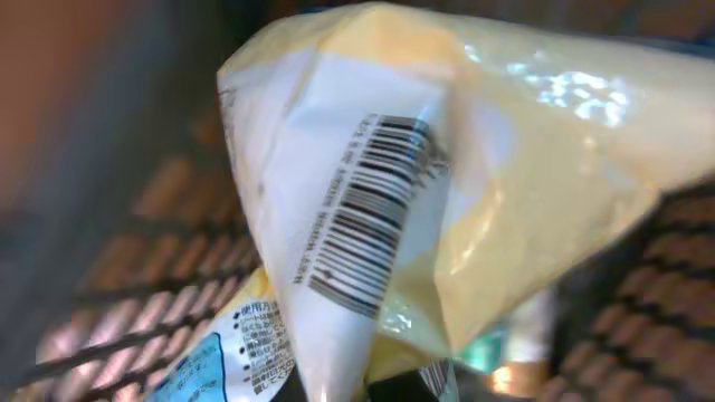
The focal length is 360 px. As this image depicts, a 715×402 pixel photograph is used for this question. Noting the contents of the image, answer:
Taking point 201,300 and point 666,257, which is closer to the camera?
point 201,300

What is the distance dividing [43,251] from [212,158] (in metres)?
0.065

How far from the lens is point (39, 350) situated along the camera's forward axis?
135 millimetres

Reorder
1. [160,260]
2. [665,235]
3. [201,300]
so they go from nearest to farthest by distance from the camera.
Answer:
[160,260] → [201,300] → [665,235]

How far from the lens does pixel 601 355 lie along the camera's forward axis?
254mm

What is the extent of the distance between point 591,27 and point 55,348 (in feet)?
1.017

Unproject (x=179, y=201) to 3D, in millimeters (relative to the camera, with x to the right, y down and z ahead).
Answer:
(-75, 0, 151)

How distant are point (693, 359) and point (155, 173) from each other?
11.24 inches

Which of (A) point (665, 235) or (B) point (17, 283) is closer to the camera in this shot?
(B) point (17, 283)

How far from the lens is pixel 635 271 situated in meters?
0.274

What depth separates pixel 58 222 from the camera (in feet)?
0.364

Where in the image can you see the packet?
[480, 158]

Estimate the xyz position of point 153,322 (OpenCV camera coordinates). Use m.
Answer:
(-0.109, 0.064, 0.190)

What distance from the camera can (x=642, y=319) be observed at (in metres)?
0.244

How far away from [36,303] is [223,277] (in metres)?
0.114

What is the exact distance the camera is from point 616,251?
29.1 centimetres

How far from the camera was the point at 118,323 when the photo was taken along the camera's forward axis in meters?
0.166

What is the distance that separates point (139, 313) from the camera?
0.174 meters
